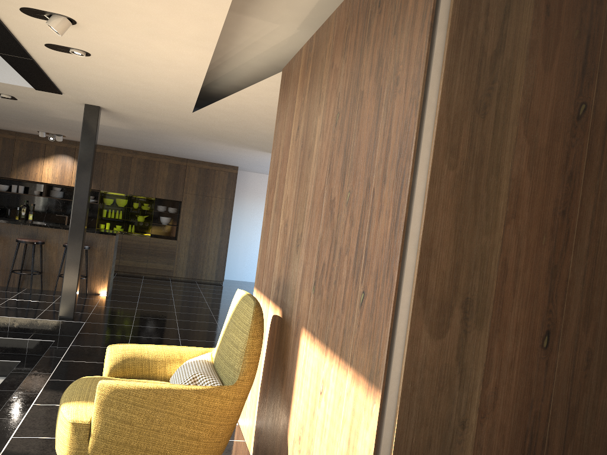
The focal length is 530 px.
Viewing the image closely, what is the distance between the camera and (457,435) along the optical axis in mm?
1791

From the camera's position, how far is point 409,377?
1.73 metres

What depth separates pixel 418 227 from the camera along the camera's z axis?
174 centimetres

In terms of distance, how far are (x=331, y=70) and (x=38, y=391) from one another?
3748mm

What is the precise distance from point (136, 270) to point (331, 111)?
9705 mm

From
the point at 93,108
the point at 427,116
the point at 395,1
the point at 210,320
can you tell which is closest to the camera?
the point at 427,116

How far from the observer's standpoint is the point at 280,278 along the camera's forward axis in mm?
3242

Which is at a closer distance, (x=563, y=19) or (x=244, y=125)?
(x=563, y=19)

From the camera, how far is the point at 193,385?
2.81m

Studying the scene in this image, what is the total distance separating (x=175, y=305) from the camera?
8.50m

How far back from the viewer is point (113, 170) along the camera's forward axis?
1124 centimetres

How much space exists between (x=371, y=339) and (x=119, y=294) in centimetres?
779

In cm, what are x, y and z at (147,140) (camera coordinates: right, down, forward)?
(-275, -167, 930)

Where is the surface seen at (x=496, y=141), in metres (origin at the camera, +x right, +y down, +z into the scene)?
(0.65, -0.32, 1.78)

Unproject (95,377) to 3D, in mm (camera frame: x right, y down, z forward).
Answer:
(-1207, 829, 3045)

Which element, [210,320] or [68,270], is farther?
[210,320]

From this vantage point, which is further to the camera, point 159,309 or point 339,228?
point 159,309

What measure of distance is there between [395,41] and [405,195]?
636mm

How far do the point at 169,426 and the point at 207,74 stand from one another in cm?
407

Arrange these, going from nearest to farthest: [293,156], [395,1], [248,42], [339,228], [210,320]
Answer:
1. [395,1]
2. [339,228]
3. [293,156]
4. [248,42]
5. [210,320]

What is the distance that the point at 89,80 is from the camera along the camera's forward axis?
17.2ft

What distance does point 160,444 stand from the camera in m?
2.56

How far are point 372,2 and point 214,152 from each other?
25.8 ft
